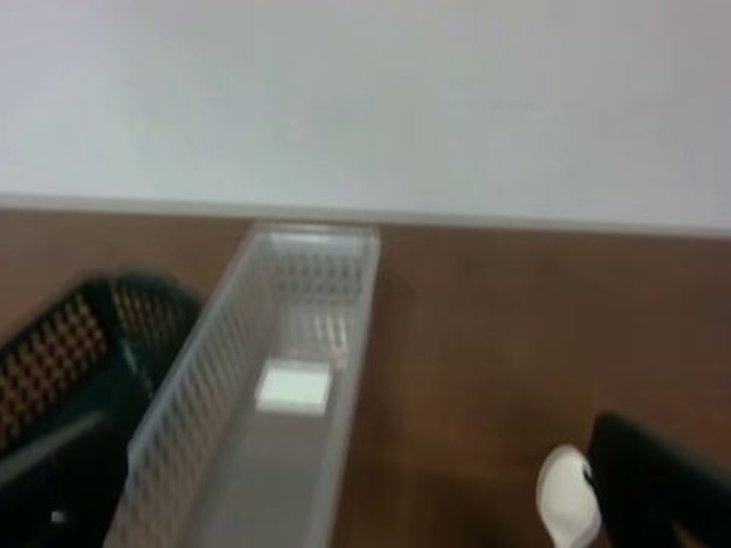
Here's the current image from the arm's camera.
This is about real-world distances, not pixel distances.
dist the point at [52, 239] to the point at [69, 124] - 6.1 inches.
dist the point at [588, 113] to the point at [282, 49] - 13.0 inches.
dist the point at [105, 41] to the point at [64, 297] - 12.9 inches.
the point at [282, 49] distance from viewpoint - 20.6 inches.
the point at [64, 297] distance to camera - 15.6 inches.
